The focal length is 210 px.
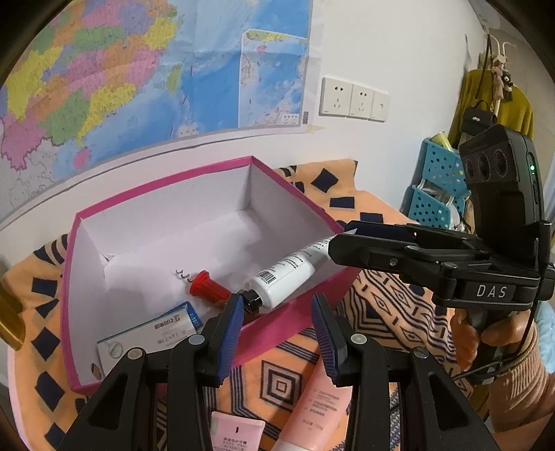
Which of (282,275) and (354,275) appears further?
(354,275)

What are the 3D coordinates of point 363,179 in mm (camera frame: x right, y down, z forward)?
(254, -195, 586)

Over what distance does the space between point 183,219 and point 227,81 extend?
0.237m

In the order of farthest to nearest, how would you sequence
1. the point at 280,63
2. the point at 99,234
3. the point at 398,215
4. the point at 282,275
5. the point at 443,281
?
the point at 398,215
the point at 280,63
the point at 99,234
the point at 282,275
the point at 443,281

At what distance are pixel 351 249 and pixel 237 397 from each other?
18.6 cm

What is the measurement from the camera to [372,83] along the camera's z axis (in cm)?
37.4

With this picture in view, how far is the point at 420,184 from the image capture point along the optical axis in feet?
2.417

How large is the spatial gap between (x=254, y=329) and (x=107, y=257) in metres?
0.290

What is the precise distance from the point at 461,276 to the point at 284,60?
39.8 centimetres

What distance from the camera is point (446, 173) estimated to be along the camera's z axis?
607mm

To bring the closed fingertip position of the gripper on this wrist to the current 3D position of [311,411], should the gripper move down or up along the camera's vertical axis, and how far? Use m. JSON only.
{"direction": "down", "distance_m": 0.118}

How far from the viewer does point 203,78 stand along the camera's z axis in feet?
0.777

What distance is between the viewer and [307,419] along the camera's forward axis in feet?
0.470

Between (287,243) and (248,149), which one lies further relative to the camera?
(248,149)

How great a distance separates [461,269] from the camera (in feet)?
0.214

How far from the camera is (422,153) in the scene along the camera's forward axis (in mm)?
682

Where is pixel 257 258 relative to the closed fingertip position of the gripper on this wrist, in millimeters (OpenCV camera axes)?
(-30, -13, 180)

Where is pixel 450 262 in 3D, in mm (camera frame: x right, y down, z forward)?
(80, 9, 75)

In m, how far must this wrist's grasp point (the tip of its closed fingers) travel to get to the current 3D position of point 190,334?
0.109

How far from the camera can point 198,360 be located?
6.9cm

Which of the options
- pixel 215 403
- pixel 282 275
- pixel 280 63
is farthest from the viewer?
pixel 280 63

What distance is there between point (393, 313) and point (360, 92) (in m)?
0.464

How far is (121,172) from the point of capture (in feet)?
0.856

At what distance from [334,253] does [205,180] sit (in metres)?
0.250

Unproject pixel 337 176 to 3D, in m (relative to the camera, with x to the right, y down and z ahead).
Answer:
(0.140, -0.161, 0.475)

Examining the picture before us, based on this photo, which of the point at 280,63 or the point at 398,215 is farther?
the point at 398,215

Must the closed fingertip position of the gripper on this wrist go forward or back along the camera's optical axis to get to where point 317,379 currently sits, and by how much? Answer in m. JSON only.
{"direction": "forward", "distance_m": 0.050}
